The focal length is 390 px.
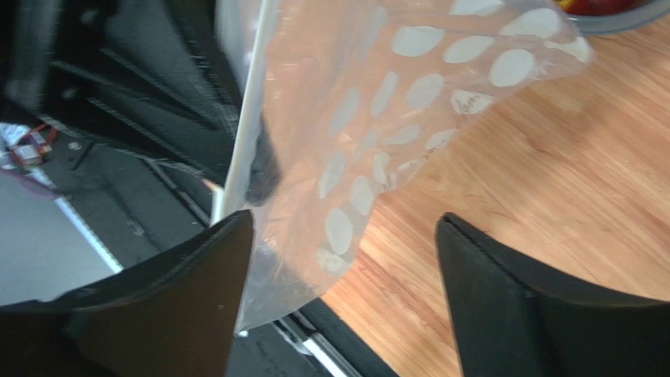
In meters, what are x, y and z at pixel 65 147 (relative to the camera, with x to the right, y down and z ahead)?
(-0.353, -0.053, 0.517)

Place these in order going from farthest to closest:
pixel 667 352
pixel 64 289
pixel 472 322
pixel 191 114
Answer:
pixel 64 289
pixel 191 114
pixel 472 322
pixel 667 352

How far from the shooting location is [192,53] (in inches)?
4.57

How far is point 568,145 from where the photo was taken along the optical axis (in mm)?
338

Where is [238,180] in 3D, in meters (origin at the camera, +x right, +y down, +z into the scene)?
(-0.033, -0.003, 0.136)

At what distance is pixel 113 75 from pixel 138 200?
405mm

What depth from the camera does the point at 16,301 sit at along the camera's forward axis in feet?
1.809

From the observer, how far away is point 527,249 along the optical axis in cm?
34.9

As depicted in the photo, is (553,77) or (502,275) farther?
(553,77)

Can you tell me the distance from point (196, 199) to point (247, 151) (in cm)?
35.8

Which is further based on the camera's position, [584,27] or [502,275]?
[584,27]

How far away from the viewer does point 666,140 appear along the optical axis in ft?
1.033

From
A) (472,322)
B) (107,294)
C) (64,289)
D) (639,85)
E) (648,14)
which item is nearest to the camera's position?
(107,294)

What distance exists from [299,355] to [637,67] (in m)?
0.416

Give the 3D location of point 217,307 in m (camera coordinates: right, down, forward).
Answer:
(-0.033, 0.034, 0.114)

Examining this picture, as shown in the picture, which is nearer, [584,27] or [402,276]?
[584,27]

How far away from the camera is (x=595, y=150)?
0.331 m

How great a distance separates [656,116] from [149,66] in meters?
0.381

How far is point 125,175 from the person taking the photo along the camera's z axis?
19.32 inches

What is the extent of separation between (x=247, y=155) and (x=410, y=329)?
1.010 ft

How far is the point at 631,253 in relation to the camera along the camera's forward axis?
324 millimetres

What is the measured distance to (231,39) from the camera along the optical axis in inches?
4.69
